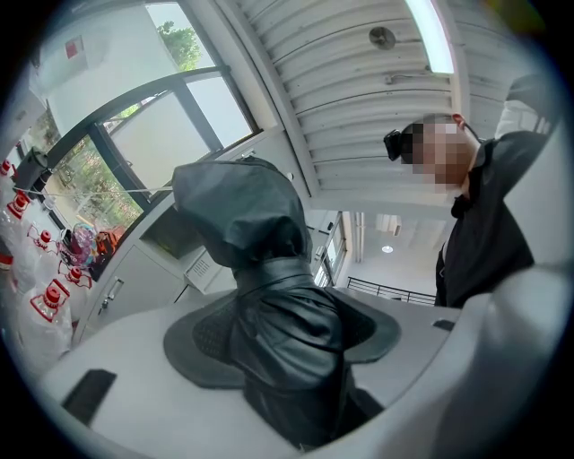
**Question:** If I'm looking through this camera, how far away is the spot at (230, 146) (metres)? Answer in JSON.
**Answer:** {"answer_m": 1.36}

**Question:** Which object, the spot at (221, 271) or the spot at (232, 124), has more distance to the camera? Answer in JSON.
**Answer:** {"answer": "spot at (232, 124)"}

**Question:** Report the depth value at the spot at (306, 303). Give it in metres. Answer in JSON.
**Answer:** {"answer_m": 0.08}

